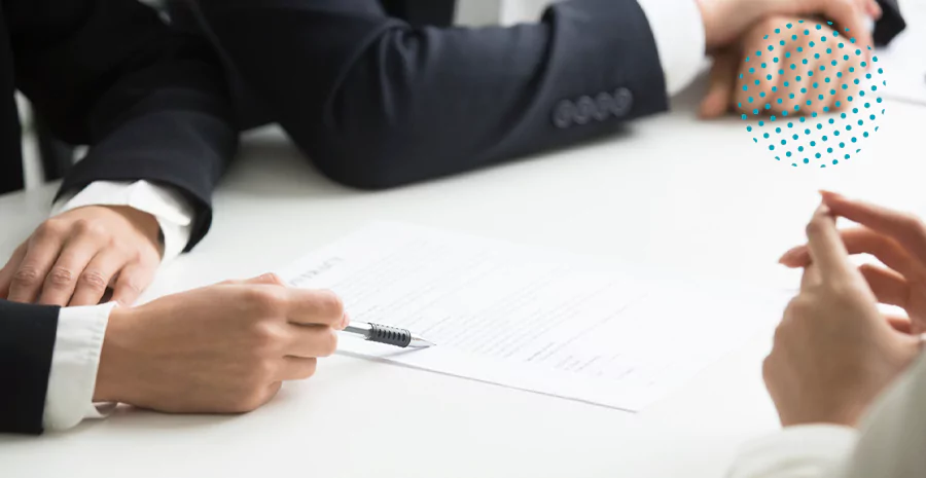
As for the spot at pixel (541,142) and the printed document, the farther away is the spot at pixel (541,142).
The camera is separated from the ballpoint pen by 34.1 inches.
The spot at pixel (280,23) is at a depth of 42.5 inches.
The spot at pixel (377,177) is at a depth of 42.5 inches.
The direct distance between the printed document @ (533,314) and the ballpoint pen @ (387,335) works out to 3.6 inches.
